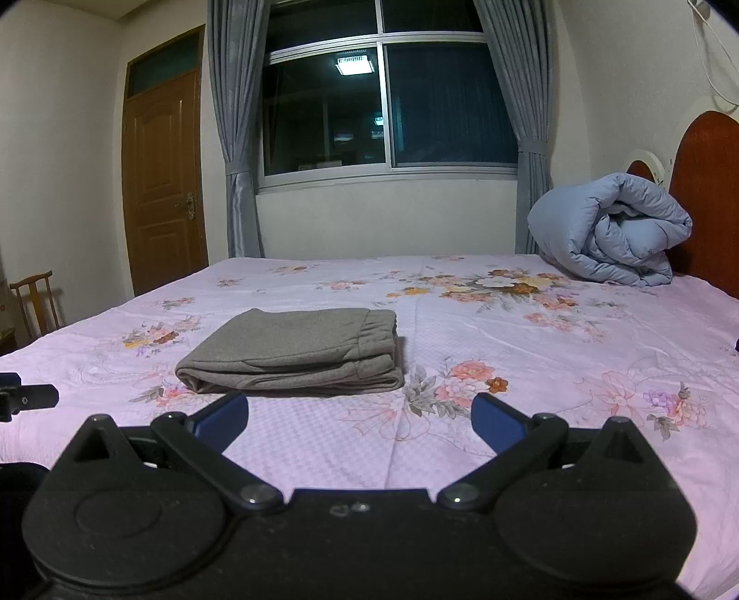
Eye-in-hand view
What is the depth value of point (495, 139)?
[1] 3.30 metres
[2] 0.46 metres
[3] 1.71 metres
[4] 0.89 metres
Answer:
3
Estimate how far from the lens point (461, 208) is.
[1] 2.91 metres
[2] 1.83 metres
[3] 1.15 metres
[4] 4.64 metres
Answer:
2
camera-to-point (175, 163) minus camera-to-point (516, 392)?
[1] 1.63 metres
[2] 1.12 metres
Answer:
1
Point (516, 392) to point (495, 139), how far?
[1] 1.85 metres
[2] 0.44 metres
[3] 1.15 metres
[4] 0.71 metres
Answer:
1
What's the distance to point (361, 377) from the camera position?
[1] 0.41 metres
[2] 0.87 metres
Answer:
1
